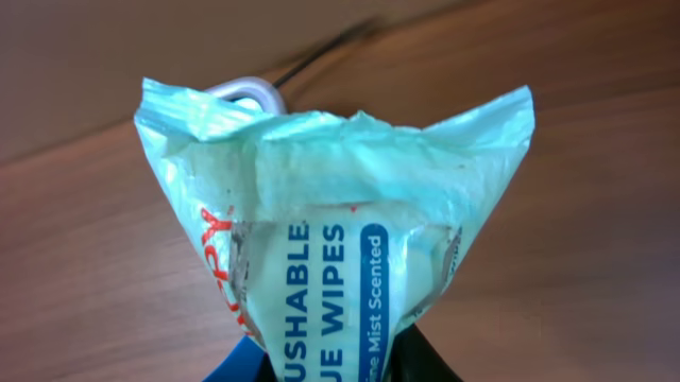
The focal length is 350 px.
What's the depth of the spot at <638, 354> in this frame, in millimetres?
211 mm
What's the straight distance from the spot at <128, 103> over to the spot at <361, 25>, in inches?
9.8 in
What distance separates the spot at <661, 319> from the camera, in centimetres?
21.1 cm
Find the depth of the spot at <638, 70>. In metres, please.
0.243 m
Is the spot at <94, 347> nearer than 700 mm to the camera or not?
yes
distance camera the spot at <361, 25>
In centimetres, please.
30.9 cm
